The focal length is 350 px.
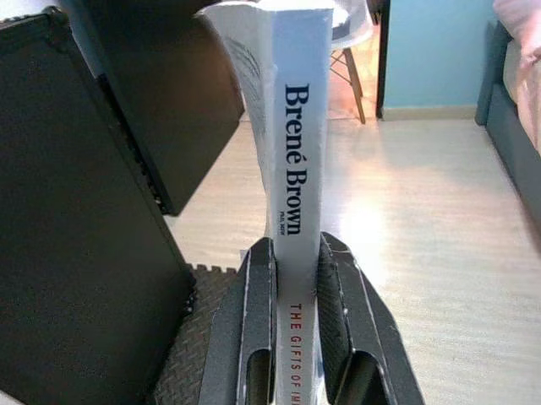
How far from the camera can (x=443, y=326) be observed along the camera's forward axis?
880 mm

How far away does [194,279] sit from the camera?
3.413ft

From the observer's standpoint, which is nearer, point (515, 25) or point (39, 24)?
point (39, 24)

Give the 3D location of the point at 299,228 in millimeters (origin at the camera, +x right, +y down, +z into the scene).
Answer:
(6, 6, 83)

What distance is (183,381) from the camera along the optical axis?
844 millimetres

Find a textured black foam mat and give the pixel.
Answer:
(204, 338)

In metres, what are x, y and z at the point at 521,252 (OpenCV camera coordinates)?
(0.724, 0.140, 1.019)

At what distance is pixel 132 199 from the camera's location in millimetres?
771

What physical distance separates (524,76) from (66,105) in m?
1.32

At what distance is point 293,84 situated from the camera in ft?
0.22

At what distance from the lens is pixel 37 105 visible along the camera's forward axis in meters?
0.54

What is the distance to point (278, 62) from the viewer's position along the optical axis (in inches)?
2.51

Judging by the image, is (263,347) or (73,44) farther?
(73,44)

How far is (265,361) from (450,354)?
0.93 meters

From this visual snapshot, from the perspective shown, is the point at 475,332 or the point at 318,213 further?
the point at 475,332

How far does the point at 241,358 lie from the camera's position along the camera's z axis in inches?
2.56

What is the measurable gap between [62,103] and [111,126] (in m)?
0.12
